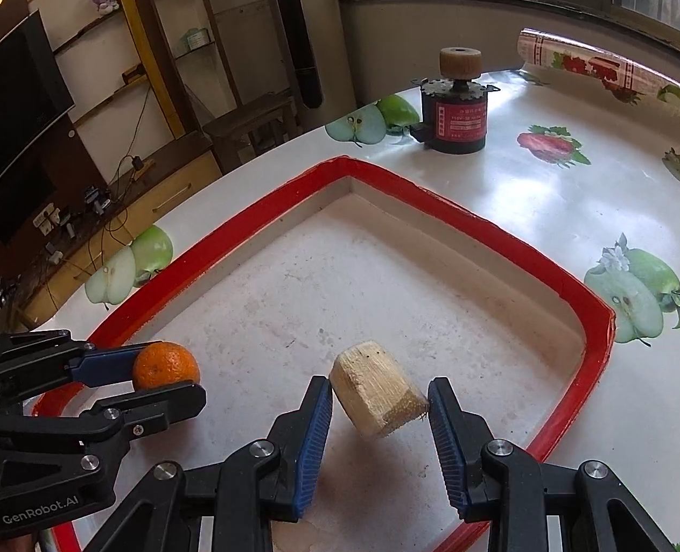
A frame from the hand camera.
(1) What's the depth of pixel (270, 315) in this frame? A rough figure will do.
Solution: approximately 18 centimetres
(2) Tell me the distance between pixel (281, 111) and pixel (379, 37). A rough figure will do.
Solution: approximately 74 centimetres
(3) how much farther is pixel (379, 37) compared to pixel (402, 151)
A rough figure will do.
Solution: approximately 117 centimetres
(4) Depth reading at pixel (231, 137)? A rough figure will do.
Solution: approximately 125 centimetres
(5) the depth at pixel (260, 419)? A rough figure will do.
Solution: approximately 14 centimetres
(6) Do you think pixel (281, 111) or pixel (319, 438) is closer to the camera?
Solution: pixel (319, 438)
